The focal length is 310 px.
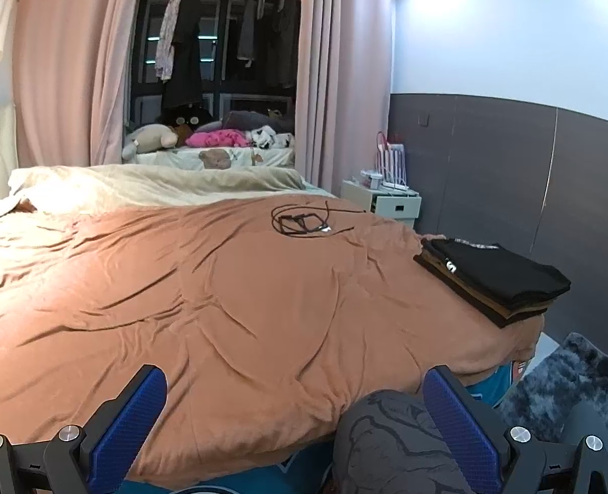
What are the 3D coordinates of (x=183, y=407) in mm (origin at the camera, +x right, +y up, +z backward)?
(-146, -193, -318)

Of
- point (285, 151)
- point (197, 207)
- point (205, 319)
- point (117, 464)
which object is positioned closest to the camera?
point (117, 464)

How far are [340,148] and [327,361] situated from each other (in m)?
1.791

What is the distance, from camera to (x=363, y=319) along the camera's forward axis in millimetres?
542

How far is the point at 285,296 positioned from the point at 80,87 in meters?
1.665

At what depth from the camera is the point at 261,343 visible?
0.455m

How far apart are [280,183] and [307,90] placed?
72.1 cm

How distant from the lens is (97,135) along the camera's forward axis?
4.440ft

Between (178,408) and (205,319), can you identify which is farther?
(205,319)

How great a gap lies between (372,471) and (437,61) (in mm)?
2228

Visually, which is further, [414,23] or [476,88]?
[414,23]

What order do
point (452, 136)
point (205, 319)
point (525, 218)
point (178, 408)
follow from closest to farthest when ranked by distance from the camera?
point (178, 408)
point (205, 319)
point (525, 218)
point (452, 136)

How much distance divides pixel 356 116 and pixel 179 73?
123.3 centimetres

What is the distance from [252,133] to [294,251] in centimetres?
147.7

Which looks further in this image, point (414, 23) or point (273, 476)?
point (414, 23)

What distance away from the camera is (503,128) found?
4.479ft

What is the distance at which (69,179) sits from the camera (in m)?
1.052

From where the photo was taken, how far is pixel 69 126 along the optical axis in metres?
1.275

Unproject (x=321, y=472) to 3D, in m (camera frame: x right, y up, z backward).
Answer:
(0.032, -0.350, -0.389)

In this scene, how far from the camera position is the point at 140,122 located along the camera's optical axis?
2225mm

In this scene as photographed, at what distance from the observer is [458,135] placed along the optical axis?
65.30 inches

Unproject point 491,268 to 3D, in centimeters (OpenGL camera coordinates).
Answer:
(44.8, -4.2, -63.7)

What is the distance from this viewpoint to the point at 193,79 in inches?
70.19
